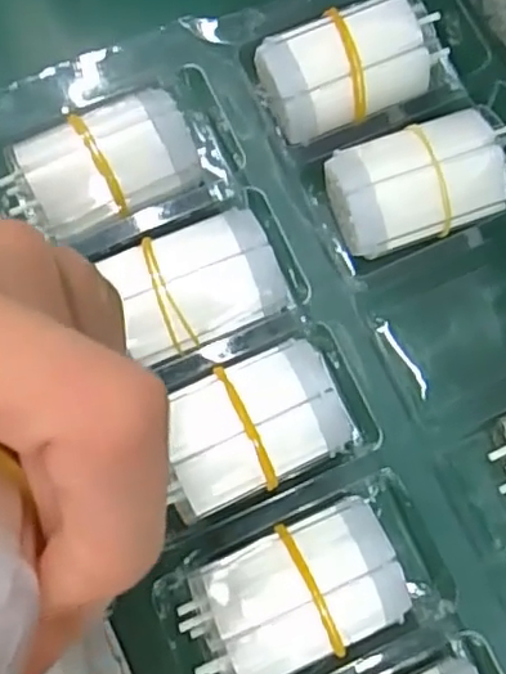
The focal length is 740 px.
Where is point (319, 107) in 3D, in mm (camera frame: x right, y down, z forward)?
(24, -82, 260)

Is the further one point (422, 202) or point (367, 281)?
point (367, 281)

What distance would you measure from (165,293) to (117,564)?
0.14 meters

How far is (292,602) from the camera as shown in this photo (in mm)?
215

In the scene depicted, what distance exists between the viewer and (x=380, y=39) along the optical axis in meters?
0.26

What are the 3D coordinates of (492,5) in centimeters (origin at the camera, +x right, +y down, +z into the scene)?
(9.4, -13.0, 28.1)

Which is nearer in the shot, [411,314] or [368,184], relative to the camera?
[368,184]

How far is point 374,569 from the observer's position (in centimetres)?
21.7

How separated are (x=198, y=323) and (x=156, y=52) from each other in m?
0.10

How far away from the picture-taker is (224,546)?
0.765ft

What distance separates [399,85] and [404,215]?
51 mm

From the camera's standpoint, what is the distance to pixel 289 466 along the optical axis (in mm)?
234

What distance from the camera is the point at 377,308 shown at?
0.893 ft

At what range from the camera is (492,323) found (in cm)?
26.8

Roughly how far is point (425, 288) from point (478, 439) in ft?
0.19

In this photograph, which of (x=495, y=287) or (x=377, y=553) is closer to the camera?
(x=377, y=553)

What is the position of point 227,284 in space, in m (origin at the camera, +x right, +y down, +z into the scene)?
(-0.008, -0.017, 0.241)

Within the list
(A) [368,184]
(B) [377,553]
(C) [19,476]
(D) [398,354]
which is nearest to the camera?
(C) [19,476]

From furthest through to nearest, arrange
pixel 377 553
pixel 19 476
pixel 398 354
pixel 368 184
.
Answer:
1. pixel 398 354
2. pixel 368 184
3. pixel 377 553
4. pixel 19 476

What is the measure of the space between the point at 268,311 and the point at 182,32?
10.8 cm

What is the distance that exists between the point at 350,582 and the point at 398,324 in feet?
0.31

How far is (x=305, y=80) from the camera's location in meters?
0.25

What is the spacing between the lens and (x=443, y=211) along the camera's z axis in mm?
248
